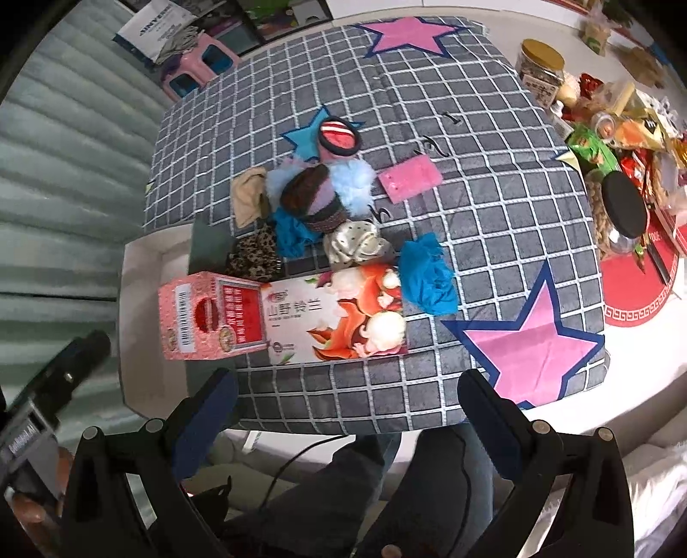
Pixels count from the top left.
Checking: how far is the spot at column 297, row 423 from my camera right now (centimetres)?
32.5 centimetres
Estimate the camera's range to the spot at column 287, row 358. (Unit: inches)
10.9 inches
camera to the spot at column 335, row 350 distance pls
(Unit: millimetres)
262 millimetres
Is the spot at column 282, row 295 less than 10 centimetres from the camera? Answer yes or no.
no
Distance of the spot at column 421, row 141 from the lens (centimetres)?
31.2 centimetres
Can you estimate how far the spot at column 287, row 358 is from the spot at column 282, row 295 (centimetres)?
6.8 centimetres
